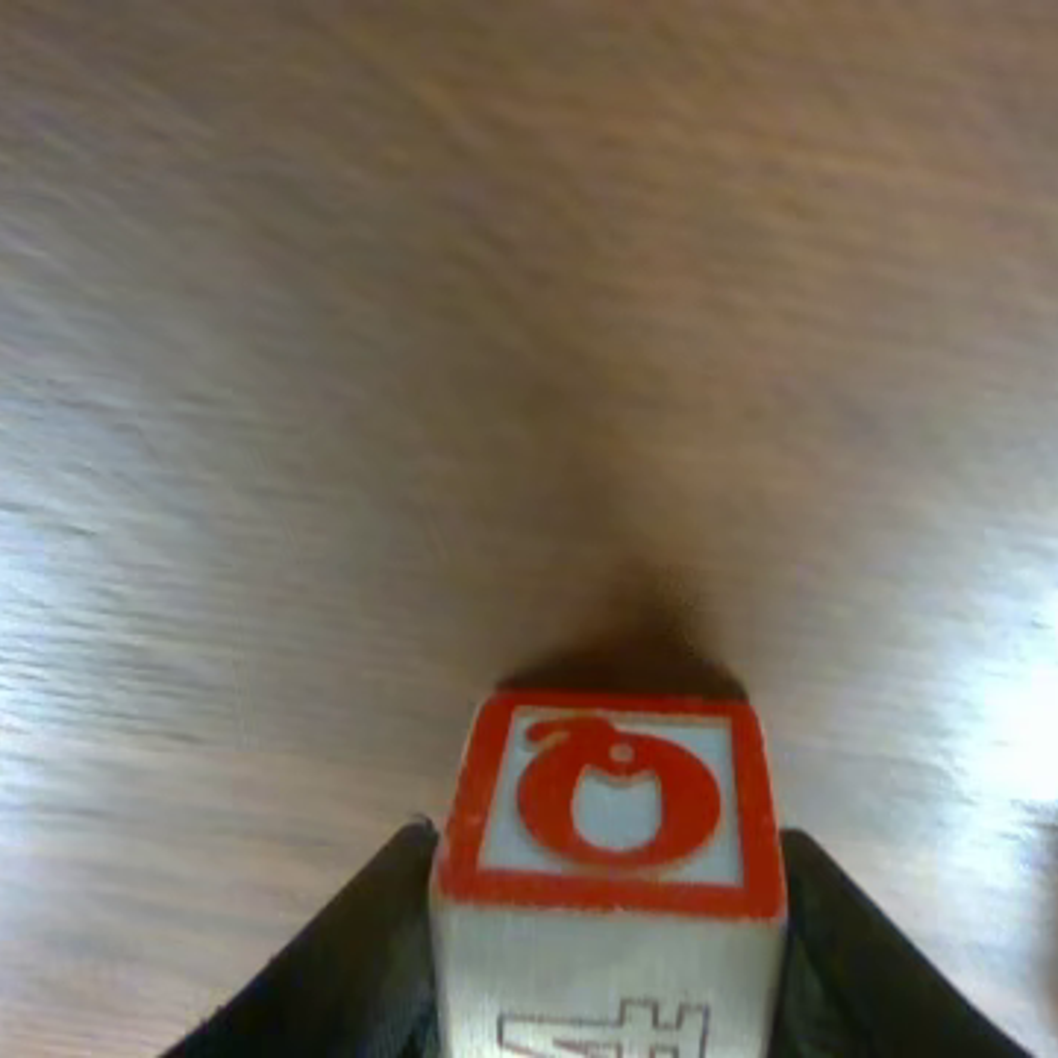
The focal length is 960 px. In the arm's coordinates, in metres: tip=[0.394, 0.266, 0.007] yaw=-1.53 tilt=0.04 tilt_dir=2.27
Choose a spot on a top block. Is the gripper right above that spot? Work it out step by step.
Top block: at (612, 803)
Where the gripper would land: (597, 875)
Error right in the image ≈ 0.002 m
Error up in the image ≈ 0.013 m
Image right, in the arm's axes = (cos(yaw), sin(yaw)) = (cos(-1.53), sin(-1.53)) = (0.041, -0.999)
Image up, in the arm's axes = (-sin(yaw), cos(yaw)) = (0.999, 0.041)
Move = error right × image right + error up × image up = 0.002 × (0.041, -0.999) + 0.013 × (0.999, 0.041) = (0.013, -0.001) m
Target = tip + move = (0.394, 0.266) + (0.013, -0.001) = (0.407, 0.265) m
Distance to move = √(0.013² + (-0.001)²) = 0.013 m
Lined up (within 0.02 m)? 0.013 < 0.02, so yes
